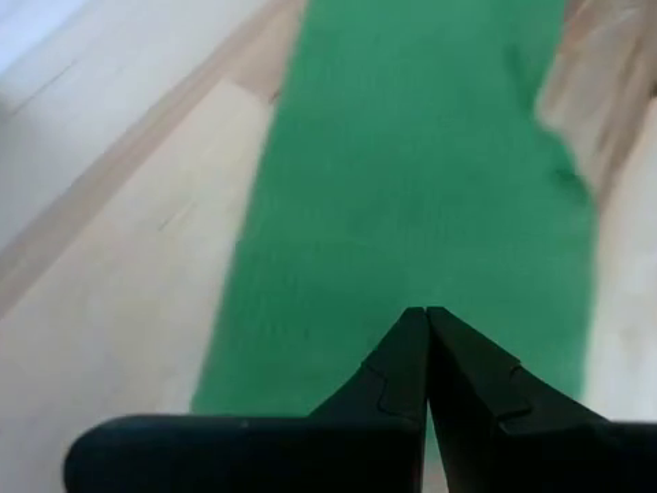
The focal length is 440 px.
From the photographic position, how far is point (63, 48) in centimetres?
12.9

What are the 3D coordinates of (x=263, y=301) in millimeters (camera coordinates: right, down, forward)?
(-16, 14, 114)

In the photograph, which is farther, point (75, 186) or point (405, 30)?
point (405, 30)

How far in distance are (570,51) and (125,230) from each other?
0.161 metres

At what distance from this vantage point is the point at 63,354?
0.106m

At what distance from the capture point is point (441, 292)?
0.119 meters

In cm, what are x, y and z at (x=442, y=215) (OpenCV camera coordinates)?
(3.3, -0.9, 12.6)

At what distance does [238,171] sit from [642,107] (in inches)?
5.78

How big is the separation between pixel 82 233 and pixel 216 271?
34mm

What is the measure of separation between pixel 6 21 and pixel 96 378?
0.101m

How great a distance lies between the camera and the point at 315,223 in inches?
4.77

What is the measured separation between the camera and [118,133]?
12.4 centimetres

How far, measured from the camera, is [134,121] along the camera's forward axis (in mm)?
126

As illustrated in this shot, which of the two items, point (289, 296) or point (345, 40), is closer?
point (289, 296)

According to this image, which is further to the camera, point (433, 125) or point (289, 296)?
point (433, 125)

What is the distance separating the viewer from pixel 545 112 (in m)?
0.146

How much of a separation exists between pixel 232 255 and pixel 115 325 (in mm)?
31

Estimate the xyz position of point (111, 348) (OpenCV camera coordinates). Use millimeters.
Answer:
(-50, 24, 108)

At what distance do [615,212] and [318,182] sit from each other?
98 mm

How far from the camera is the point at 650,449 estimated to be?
3.1 centimetres

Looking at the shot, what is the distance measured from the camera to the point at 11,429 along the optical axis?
0.330ft
